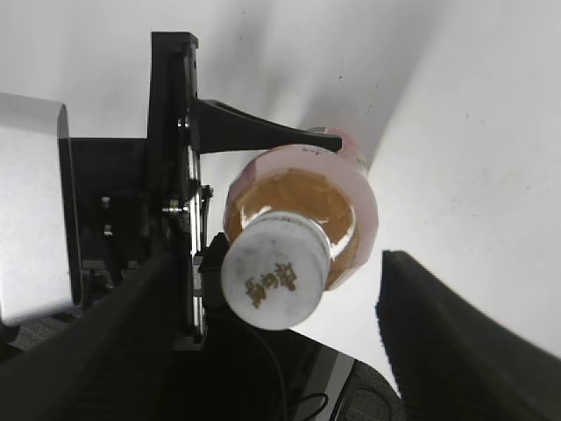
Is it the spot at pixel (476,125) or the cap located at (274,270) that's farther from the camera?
spot at pixel (476,125)
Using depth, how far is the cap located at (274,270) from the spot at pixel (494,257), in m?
0.259
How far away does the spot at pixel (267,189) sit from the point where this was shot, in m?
0.149
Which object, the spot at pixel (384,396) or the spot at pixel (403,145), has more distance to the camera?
spot at pixel (384,396)
